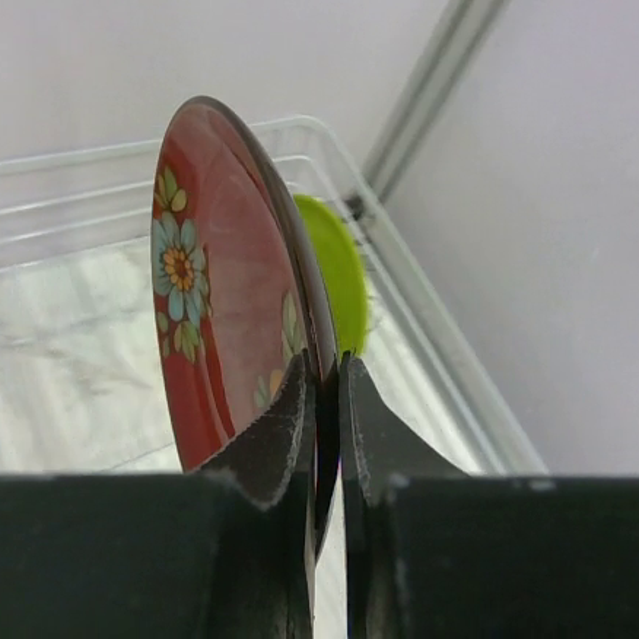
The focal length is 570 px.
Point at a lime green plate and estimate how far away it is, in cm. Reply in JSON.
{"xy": [337, 282], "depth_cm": 38.9}
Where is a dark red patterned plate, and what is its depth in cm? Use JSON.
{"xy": [216, 289], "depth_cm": 20.8}
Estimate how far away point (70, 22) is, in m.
0.306
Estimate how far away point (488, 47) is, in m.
0.443
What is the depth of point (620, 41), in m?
0.358
